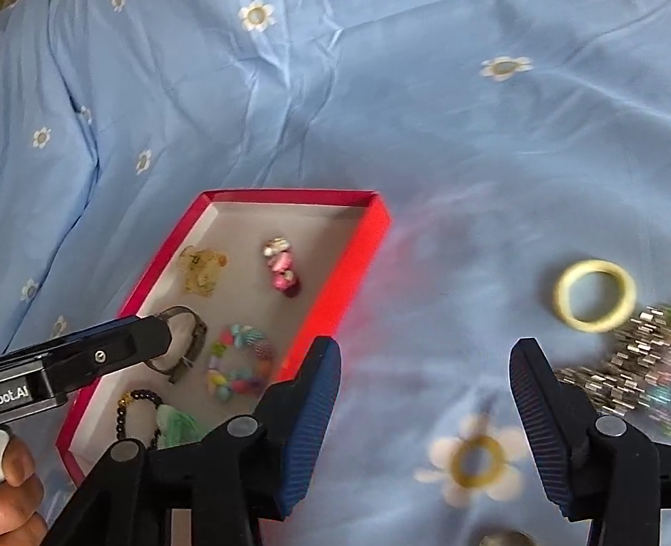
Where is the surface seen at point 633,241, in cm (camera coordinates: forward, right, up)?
(16.9, 14.7, 1.4)

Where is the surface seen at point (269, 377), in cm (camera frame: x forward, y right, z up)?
(25.4, -4.2, -6.5)

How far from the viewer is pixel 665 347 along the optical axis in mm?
139

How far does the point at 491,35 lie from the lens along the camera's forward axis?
335mm

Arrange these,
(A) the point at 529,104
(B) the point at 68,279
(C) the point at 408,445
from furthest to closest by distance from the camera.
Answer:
(B) the point at 68,279, (A) the point at 529,104, (C) the point at 408,445

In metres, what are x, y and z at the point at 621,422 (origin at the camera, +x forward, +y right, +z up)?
(0.068, 0.057, -0.033)

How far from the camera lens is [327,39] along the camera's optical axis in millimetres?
445

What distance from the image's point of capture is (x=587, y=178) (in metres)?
0.20

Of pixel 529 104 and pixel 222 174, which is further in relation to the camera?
pixel 222 174

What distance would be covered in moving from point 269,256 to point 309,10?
328mm

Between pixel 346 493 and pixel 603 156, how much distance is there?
0.776 feet

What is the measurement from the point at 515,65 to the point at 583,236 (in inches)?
7.76

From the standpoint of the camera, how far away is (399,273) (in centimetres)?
25.3

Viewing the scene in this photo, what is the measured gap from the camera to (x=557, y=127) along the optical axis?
23.9 centimetres

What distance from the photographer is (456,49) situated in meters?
0.36

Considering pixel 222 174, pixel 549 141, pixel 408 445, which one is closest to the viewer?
pixel 408 445

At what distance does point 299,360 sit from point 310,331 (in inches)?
0.69

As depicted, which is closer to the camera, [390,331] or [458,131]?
[390,331]

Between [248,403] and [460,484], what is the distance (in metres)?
0.14

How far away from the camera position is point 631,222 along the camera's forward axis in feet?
0.57

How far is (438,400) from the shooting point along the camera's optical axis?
0.629 feet

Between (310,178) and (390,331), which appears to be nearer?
(390,331)

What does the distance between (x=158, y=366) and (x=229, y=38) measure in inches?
16.61
